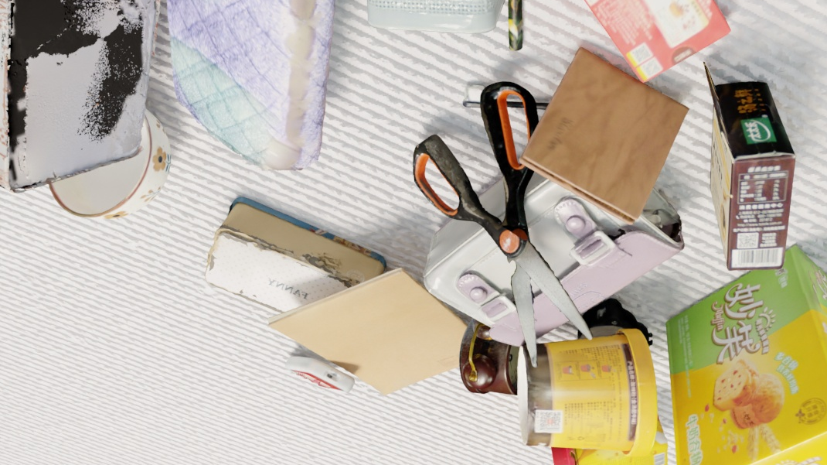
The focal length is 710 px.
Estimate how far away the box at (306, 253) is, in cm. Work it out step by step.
Edges: (229, 208), (384, 272)
Actual size: about 17.1 cm
Apparent size = sqrt((384 - 229)^2 + (272 - 208)^2) = 168 px
Distance from the camera = focal length * actual size / apparent size = 710 * 17.1 / 168 = 72.3 cm
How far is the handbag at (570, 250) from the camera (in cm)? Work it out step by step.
Edges: (461, 313), (657, 189)
Actual size: about 20.9 cm
Apparent size = sqrt((657 - 461)^2 + (313 - 189)^2) = 232 px
Distance from the camera = focal length * actual size / apparent size = 710 * 20.9 / 232 = 64.0 cm
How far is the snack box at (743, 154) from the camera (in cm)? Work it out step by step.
Edges: (747, 81), (757, 269)
Actual size: about 14.4 cm
Apparent size = sqrt((757 - 747)^2 + (269 - 81)^2) = 188 px
Distance from the camera = focal length * actual size / apparent size = 710 * 14.4 / 188 = 54.4 cm
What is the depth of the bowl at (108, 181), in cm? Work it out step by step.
Edges: (65, 210), (166, 134)
Actual size: about 11.6 cm
Apparent size = sqrt((166 - 65)^2 + (210 - 134)^2) = 126 px
Distance from the camera = focal length * actual size / apparent size = 710 * 11.6 / 126 = 65.4 cm
